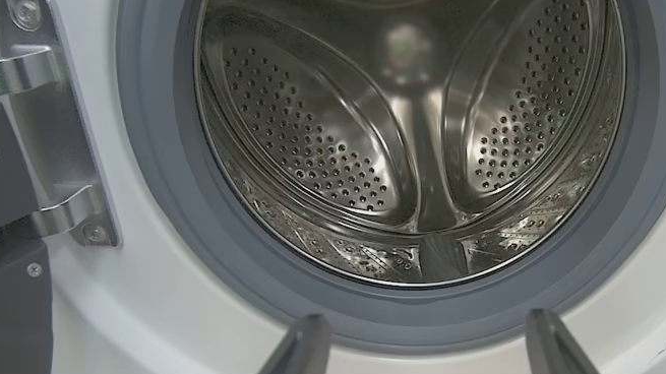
Q: Calculate the distance from pixel (607, 361) to pixel (38, 190).
Options: 395 millimetres | 762 millimetres
A: 395 millimetres
Q: Relative to the camera, is pixel (170, 331) farther off than pixel (38, 190)?
Options: Yes | No
A: Yes
Q: What's the distance to pixel (607, 361) from the camera position?
Options: 1489 millimetres | 3105 millimetres | 714 millimetres | 343 millimetres
A: 343 millimetres
Q: Please compute the straight-line distance between pixel (646, 366) and pixel (662, 270).
Options: 42 millimetres | 87 millimetres
A: 87 millimetres
